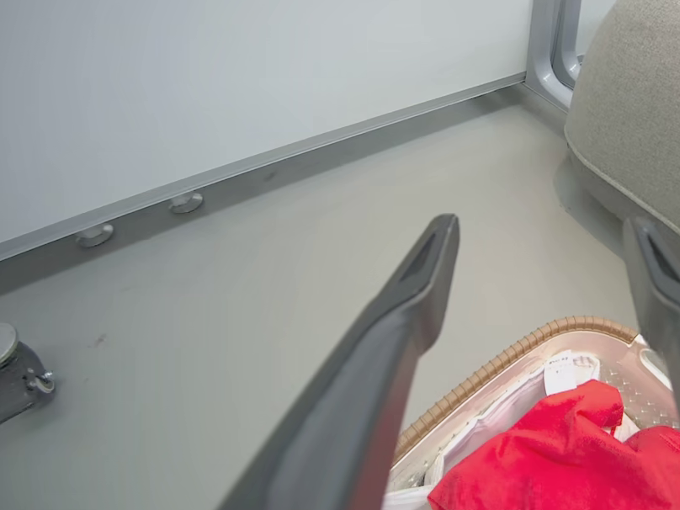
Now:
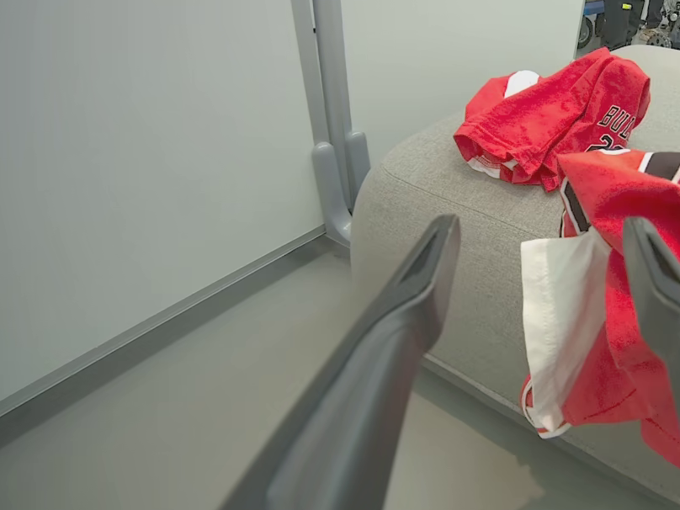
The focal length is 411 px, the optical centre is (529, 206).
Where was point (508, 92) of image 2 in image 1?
out of view
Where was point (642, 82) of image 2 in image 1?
out of view
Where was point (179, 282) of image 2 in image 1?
[405, 90]
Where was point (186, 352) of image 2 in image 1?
[398, 159]
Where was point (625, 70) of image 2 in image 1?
out of view
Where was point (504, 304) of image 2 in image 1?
out of view
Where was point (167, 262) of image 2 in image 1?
[401, 66]
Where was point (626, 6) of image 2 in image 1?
out of view
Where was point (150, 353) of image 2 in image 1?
[368, 153]
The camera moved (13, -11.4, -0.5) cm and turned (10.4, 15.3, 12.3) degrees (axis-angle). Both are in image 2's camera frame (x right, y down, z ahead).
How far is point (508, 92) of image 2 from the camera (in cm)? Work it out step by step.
In image 1: out of view, so can't triangulate
Depth ≈ 44.9 cm
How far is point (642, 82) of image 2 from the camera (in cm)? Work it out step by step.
In image 1: out of view, so can't triangulate
Depth ≈ 38.6 cm
